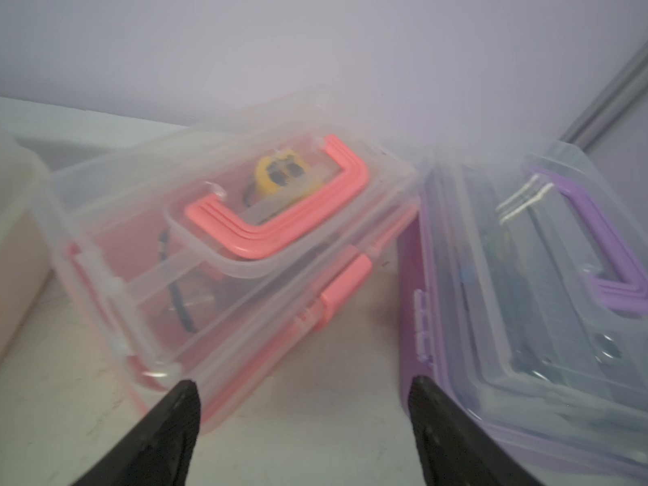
(1) Give me the depth of the point at <124, 87>. Give it in centimetres.
Solution: 36.6
(2) How far is the point at <48, 441> from me, looking through this camera? Give it in centimetres.
Solution: 16.6
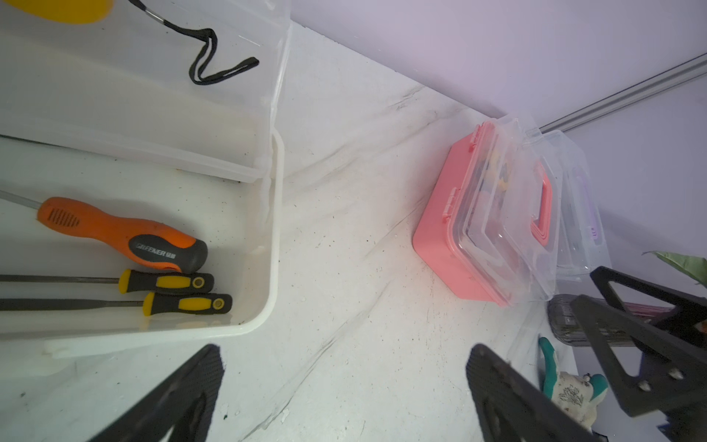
(3) Give me the depth of the point at <569, 46>. Give it in centimetres.
Solution: 45.8
(4) How far is the point at <467, 324> from me, looking through this camera? Give it in centimetres.
Solution: 40.4
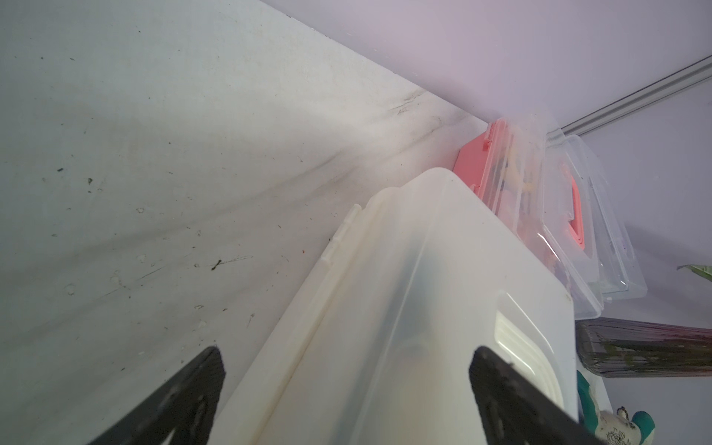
(5) Give me the depth of the point at <354, 116>. Give it in centimetres.
Solution: 31.2
(6) How far is the point at <344, 184> from me, looking through this camera? Give it in centimetres.
Solution: 27.2
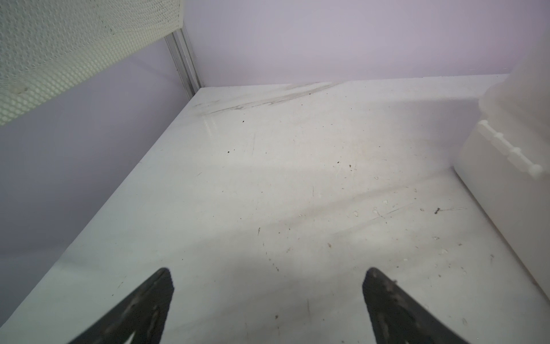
(7) Give me the depth of the point at <227, 320>. Give it in centimetres.
Solution: 14.4
(8) How far is the point at <303, 227> from me, looking through this camera? Give it in centimetres.
Solution: 18.4
